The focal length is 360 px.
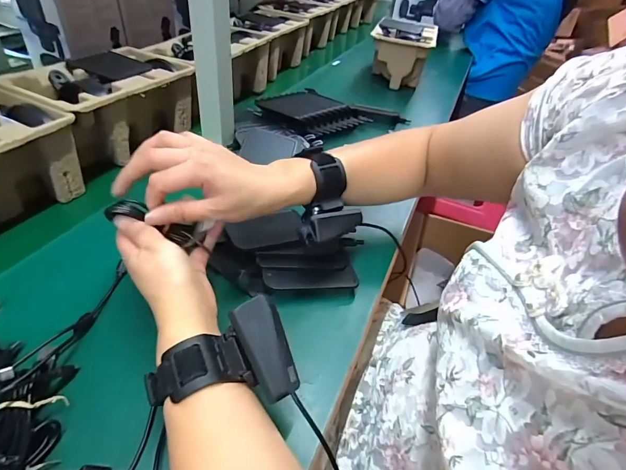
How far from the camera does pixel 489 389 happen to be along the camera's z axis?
0.218m

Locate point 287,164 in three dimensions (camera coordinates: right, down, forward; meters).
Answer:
(-0.026, -0.069, 0.344)

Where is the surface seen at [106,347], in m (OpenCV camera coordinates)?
(-0.182, 0.099, 0.311)

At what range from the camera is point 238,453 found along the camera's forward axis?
8.17 inches

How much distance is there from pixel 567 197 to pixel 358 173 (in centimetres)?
18.6

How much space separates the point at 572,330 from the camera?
0.180 meters

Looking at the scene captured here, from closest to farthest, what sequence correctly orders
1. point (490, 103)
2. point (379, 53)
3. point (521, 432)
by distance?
point (521, 432), point (379, 53), point (490, 103)

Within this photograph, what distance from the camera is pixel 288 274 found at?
37.0 centimetres

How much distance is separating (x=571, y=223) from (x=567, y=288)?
48mm

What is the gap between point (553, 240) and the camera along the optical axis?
8.96 inches

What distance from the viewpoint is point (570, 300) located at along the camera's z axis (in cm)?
18.8

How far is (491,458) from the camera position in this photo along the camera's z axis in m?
0.197

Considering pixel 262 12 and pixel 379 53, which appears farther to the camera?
pixel 262 12

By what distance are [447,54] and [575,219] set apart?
1143mm

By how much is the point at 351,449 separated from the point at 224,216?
27.1 centimetres

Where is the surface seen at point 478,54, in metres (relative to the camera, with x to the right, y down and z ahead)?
(0.530, -0.582, 1.144)

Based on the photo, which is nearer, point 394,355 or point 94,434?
point 94,434

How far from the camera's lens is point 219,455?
0.672ft

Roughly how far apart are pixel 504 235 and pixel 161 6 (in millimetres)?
909

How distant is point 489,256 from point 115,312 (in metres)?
0.326

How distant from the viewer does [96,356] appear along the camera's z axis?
0.303m

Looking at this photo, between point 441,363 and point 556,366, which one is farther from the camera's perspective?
point 441,363

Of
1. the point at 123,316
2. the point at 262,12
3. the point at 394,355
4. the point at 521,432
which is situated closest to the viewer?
the point at 521,432
